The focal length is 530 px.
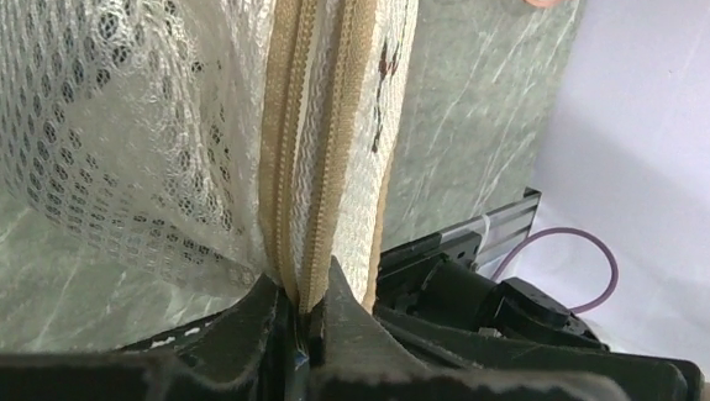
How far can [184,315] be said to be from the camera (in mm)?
274

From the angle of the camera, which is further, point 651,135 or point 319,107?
point 651,135

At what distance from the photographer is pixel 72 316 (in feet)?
0.724

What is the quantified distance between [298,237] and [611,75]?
0.634m

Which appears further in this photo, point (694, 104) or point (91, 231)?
point (694, 104)

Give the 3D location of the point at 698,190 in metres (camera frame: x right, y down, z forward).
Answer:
(0.380, -0.011, 0.604)

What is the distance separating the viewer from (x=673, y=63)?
0.600 meters

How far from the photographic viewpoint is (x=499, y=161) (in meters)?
0.552

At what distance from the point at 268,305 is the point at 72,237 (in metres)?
0.144

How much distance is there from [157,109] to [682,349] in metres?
0.704

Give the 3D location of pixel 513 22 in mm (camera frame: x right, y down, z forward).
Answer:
(133, -151, 456)

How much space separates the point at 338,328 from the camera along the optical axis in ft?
0.294

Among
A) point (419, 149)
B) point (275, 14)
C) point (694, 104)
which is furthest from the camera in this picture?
point (694, 104)

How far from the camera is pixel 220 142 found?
114mm

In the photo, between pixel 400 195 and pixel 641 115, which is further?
pixel 641 115

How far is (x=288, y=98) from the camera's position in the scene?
10.0 cm

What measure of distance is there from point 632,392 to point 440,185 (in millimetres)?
297

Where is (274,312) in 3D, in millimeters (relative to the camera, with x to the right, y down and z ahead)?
(-15, 21, 98)

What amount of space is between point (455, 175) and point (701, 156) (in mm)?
317

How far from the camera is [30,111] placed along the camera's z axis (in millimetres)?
123

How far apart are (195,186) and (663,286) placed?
0.661 m

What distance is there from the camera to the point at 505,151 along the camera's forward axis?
555 mm

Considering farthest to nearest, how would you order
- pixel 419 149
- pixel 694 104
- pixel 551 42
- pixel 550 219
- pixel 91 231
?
1. pixel 550 219
2. pixel 694 104
3. pixel 551 42
4. pixel 419 149
5. pixel 91 231
